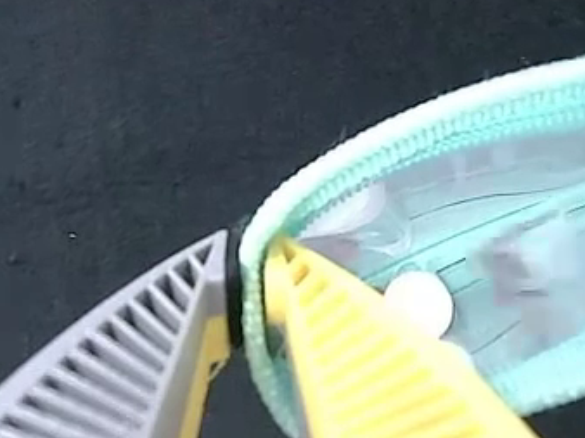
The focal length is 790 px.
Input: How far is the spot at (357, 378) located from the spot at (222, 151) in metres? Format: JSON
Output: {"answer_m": 0.14}
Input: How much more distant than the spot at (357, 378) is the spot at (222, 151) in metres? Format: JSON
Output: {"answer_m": 0.13}
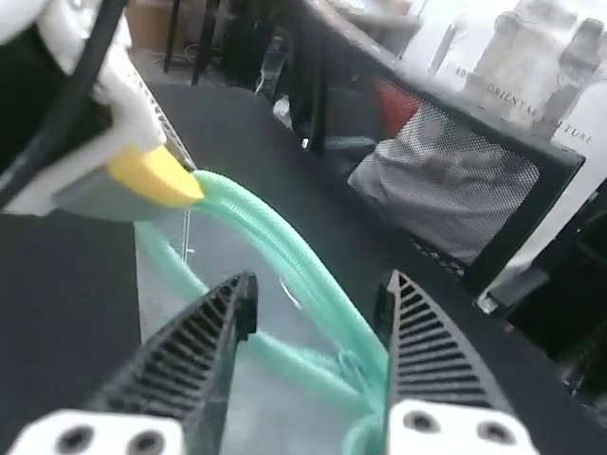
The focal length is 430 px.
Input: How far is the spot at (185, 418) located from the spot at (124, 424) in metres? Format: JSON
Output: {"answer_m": 0.01}
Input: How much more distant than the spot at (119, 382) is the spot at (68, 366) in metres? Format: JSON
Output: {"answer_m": 0.22}
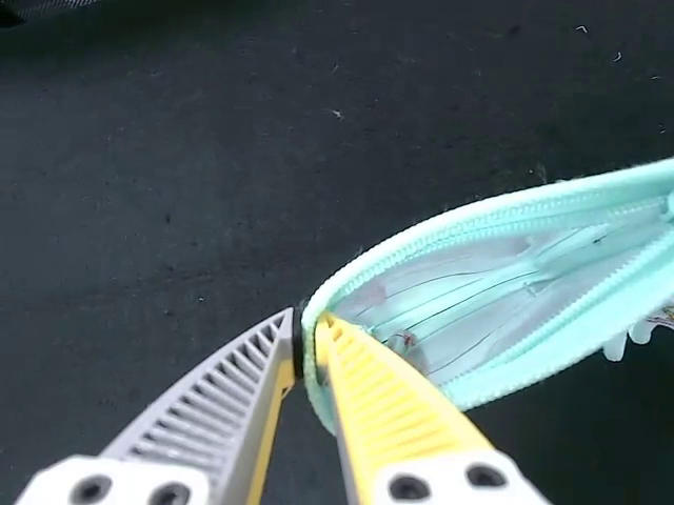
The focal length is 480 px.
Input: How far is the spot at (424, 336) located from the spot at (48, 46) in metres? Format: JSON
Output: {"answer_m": 0.38}
